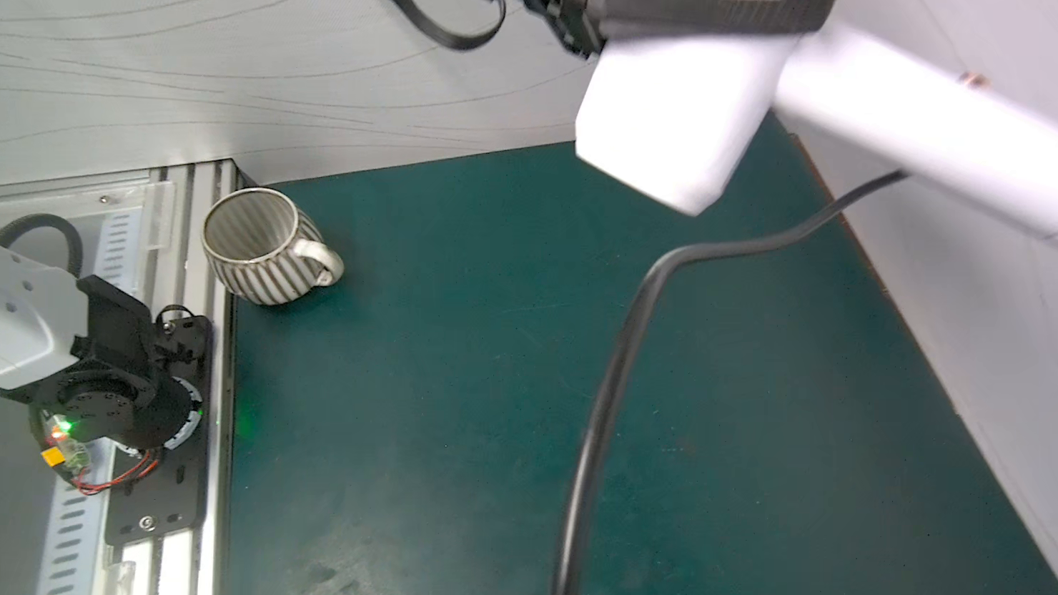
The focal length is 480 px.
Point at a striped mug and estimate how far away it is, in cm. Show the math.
Pixel: (264, 245)
Edges: (223, 283), (309, 217)
Size in pixels = sqrt((309 - 223)^2 + (283 - 217)^2) = 108 px
Physical size: about 10.0 cm
Distance from the camera = focal length * physical size / size in pixels = 480 * 10.0 / 108 = 44.4 cm
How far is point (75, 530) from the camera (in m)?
0.411
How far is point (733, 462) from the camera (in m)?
0.480
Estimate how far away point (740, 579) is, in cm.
43.2
